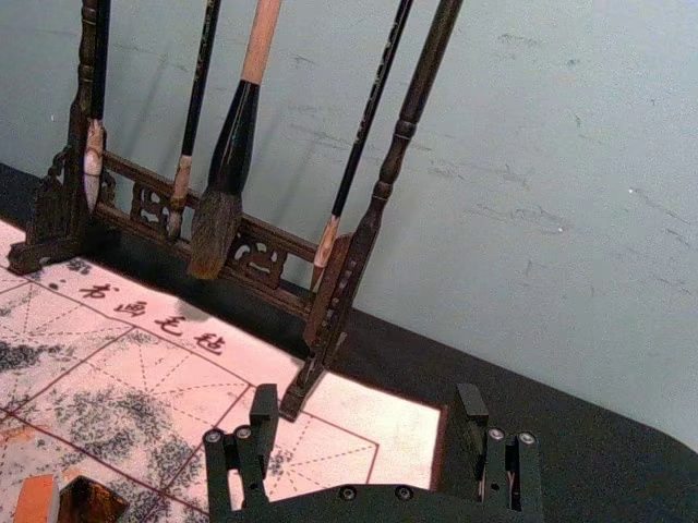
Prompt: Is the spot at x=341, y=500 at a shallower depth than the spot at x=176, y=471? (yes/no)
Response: Yes

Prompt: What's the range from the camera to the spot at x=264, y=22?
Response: 9.8 inches

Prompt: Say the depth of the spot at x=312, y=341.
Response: 12.5 inches

